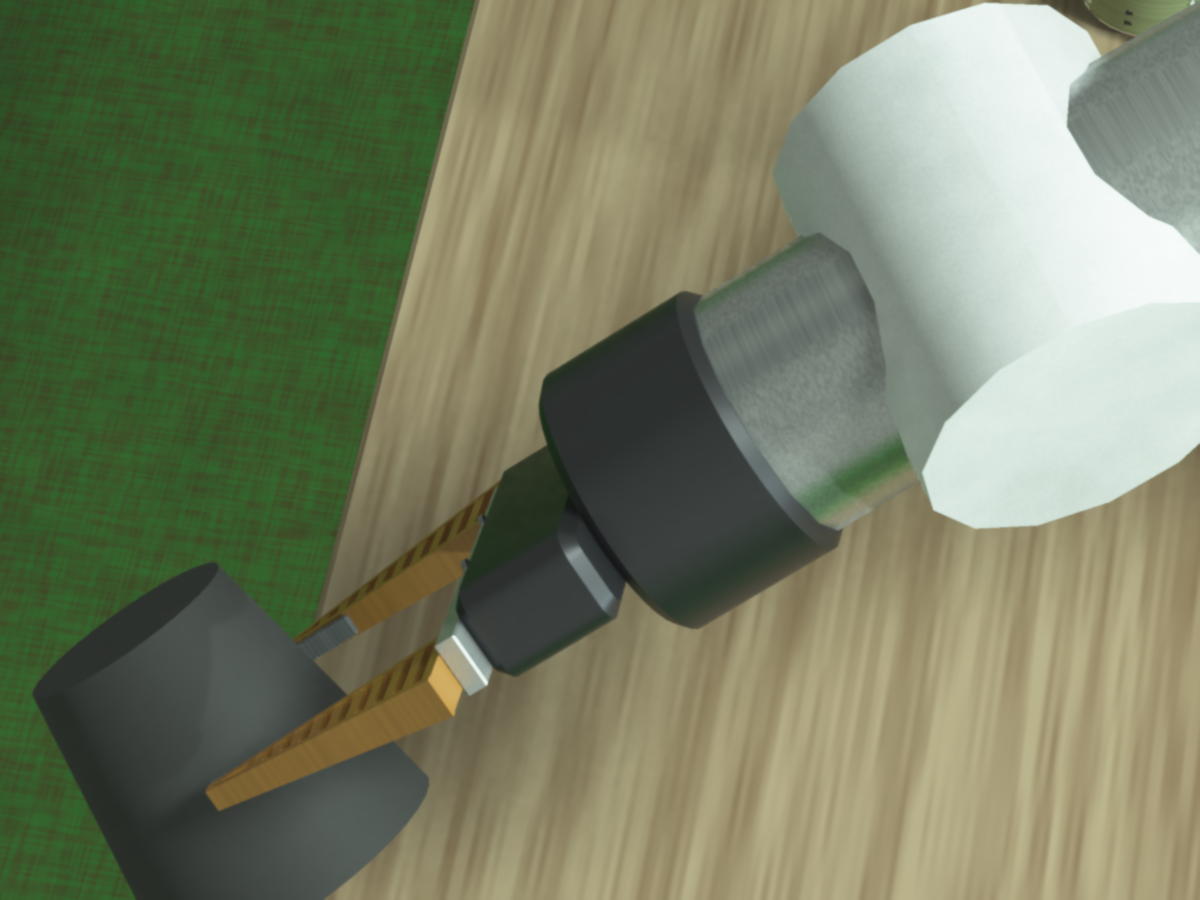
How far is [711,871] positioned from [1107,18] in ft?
1.12

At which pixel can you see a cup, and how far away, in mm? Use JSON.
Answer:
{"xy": [200, 720], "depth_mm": 979}

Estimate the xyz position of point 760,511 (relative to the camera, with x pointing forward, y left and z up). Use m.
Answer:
(0.942, -0.038, -0.015)

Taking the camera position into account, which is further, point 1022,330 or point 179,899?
point 179,899

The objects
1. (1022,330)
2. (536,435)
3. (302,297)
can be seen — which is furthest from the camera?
(302,297)

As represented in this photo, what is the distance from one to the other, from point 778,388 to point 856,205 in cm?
4.7

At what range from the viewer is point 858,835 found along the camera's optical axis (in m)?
1.16

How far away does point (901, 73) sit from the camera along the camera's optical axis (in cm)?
93.7

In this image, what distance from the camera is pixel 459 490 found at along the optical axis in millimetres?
1224

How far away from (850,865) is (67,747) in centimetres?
26.5

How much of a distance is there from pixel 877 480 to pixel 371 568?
0.968ft

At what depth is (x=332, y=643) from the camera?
1.05m

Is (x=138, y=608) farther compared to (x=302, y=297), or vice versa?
(x=302, y=297)

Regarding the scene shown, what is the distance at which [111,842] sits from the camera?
100.1cm

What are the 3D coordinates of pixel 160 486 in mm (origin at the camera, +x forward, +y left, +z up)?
(2334, 260, -22)

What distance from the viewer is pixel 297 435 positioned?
2352 mm

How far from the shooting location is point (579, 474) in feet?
3.11

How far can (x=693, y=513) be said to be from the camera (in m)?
0.94
